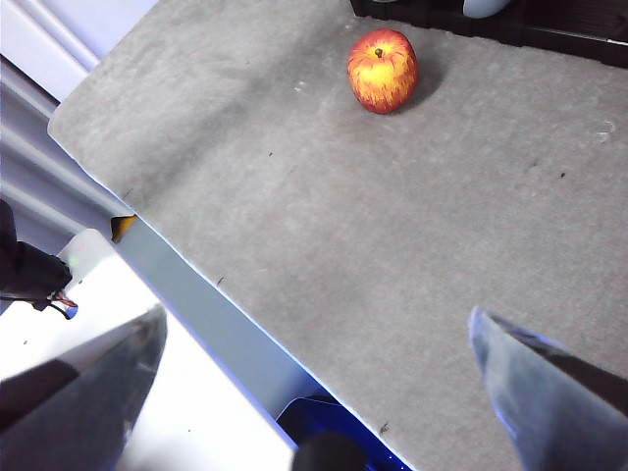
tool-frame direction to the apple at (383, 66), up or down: up
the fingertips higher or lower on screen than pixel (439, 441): higher
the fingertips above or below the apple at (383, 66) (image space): below
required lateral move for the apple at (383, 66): right
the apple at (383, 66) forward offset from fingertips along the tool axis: 13 inches
